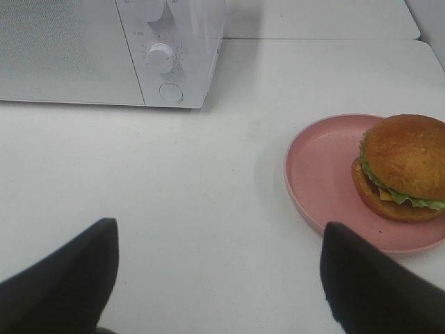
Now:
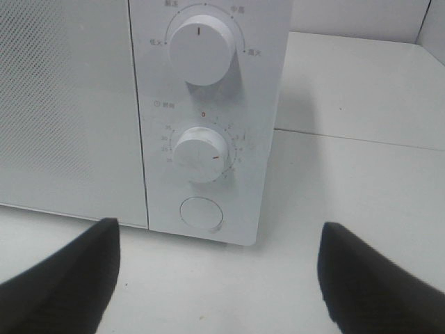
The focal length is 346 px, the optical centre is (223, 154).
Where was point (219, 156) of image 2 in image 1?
[169, 58]
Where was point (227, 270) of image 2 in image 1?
[190, 122]
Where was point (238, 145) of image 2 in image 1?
[179, 50]
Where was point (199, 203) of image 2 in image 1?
[168, 86]
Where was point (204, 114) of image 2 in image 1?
[159, 36]
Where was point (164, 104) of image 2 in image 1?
[138, 33]
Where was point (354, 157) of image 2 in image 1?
[281, 52]
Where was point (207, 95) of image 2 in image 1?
[158, 25]
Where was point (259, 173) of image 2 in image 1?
[194, 65]
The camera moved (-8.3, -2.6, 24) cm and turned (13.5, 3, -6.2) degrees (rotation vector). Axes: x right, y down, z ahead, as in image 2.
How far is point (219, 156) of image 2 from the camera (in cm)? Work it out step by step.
In image 1: (169, 58)
Lens distortion: small
With the camera's turn undone = (169, 58) rotated by (-13.5, -3, 6.2) degrees = (159, 135)
Parallax in x = 159 - 219 = -60 px
Pixels from centre = 159 - 223 = -64 px
Depth = (focal length × move right - pixels from centre × move ahead) / parallax = (346 × (-8.3) - (-64) × 24) / (-60) = (-2871.8 - (-1536)) / (-60) = -1335.8 / (-60) = 22.3 cm
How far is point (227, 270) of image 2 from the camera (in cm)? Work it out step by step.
In image 1: (190, 122)
Lens distortion: small
With the camera's turn undone = (190, 122) rotated by (-13.5, -3, 6.2) degrees = (171, 199)
Parallax in y = 199 - 270 = -71 px
Pixels from centre = 199 - 154 = 45 px
Depth = (focal length × move down - pixels from centre × move ahead) / parallax = (346 × (-2.6) - 45 × 24) / (-71) = (-899.6 - 1080) / (-71) = -1979.6 / (-71) = 27.9 cm
